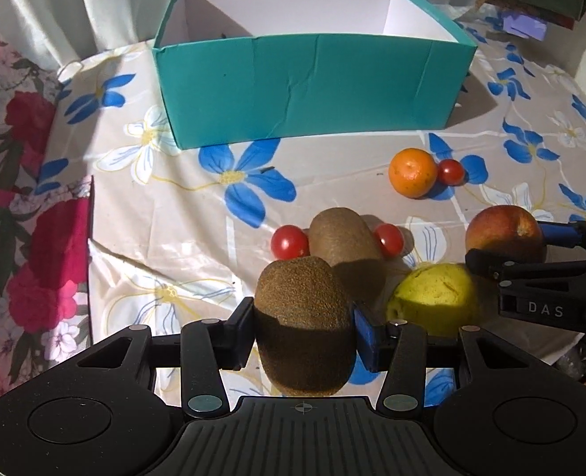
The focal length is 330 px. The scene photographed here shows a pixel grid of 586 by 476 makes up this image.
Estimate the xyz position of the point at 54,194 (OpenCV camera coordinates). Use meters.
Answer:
(-0.237, -0.041, 0.265)

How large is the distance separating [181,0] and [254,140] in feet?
0.707

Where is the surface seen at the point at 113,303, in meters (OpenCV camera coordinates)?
(-0.132, 0.049, 0.215)

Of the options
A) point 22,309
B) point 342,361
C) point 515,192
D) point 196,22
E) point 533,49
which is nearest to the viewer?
point 342,361

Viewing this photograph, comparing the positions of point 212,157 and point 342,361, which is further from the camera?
point 212,157

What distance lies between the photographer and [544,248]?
0.645 ft

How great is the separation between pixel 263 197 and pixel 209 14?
0.281 metres

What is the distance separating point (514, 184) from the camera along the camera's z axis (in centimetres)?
29.3

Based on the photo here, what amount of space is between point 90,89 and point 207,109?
241 mm

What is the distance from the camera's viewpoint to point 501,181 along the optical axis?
0.294 metres

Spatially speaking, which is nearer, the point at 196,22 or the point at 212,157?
the point at 212,157

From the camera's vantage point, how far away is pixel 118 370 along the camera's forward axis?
71 mm

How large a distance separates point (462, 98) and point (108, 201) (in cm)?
42.9

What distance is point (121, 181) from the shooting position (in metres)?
0.274

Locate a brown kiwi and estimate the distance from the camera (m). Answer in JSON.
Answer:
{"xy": [303, 315], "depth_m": 0.121}

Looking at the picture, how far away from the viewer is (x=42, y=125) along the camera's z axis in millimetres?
295

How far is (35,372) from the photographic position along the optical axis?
182 mm

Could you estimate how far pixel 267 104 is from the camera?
0.268m
